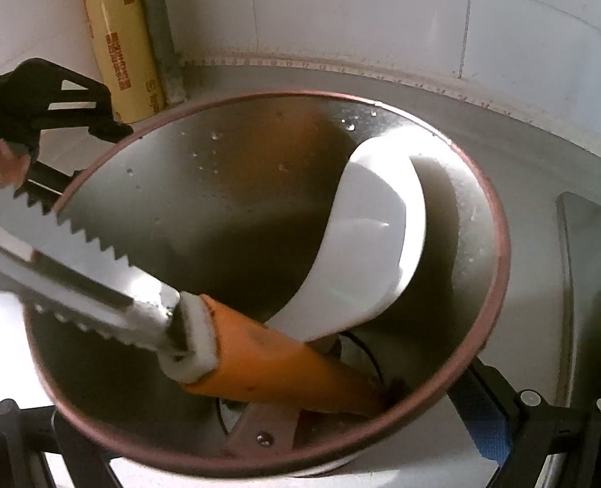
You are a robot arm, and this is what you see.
1. Depth estimate for the spot at pixel (103, 14), please. (Unit: metres)
0.273 meters
2. The spot at pixel (307, 74): less than 0.2 meters from camera? Reply YES or NO.
NO
3. What is the distance between the camera and the spot at pixel (447, 467), in metres?
0.107 meters
4. between the spot at pixel (126, 9) and the spot at pixel (438, 454) which is further from camera
The spot at pixel (126, 9)
5. Which of the two, the spot at pixel (443, 1) or the spot at pixel (149, 95), is further from the camera?
The spot at pixel (149, 95)
